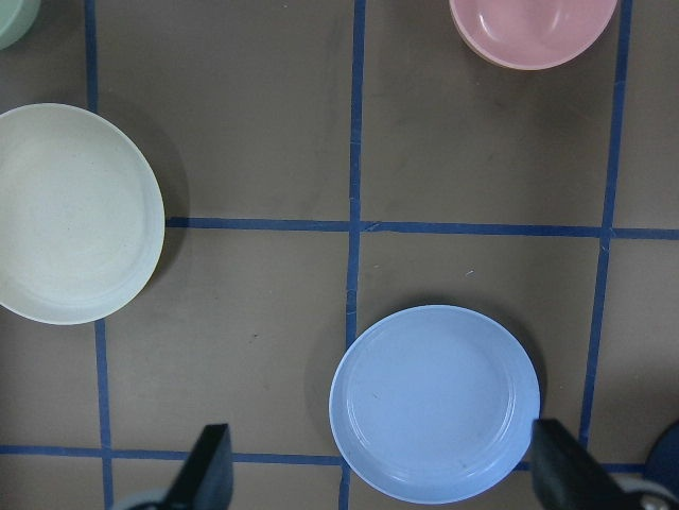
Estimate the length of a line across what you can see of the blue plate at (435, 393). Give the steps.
Real size ≈ 19.8 cm
Edges: (330, 404), (539, 404)
Size in pixels = 539 - 330 = 209 px
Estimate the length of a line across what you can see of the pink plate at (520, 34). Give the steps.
Real size ≈ 10.9 cm
Edges: (460, 35), (599, 35)
Size in pixels = 599 - 460 = 139 px
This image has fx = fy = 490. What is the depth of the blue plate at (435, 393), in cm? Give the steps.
Distance = focal length × real size / size in pixels = 490 × 19.8 / 209 = 46.4 cm
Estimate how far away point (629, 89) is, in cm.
44.6
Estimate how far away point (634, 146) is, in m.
0.453
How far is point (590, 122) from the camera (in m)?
0.451
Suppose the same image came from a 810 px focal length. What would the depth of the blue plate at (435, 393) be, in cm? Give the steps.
Distance = focal length × real size / size in pixels = 810 × 19.8 / 209 = 76.7 cm
